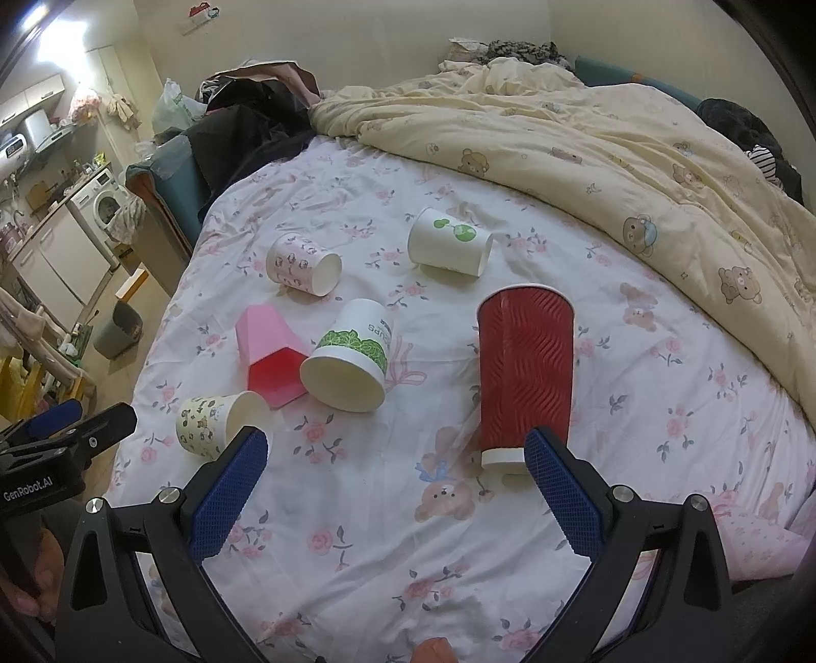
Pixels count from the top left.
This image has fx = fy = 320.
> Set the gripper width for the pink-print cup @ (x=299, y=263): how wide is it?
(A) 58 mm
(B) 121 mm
A
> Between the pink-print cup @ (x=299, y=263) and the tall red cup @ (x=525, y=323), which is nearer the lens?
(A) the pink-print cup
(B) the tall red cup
B
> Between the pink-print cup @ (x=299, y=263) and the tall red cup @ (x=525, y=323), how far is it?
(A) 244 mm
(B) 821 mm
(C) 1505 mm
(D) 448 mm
A
